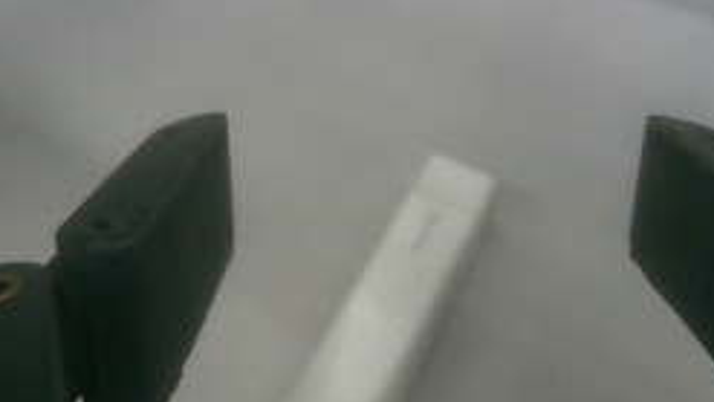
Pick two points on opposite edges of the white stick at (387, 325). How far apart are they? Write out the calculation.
Actual size ~ 2.0 cm
Endpoints: (344, 300), (426, 349)
Apparent size = sqrt((426 - 344)**2 + (349 - 300)**2) = 96 px
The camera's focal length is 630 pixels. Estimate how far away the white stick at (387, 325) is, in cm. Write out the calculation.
Distance = focal length * actual size / apparent size = 630 * 2.0 / 96 = 13.1 cm
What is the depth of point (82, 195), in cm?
18.4
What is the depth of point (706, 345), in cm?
8.0
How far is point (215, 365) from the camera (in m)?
0.152
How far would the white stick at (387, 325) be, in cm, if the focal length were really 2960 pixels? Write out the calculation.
Distance = focal length * actual size / apparent size = 2960 * 2.0 / 96 = 61.7 cm
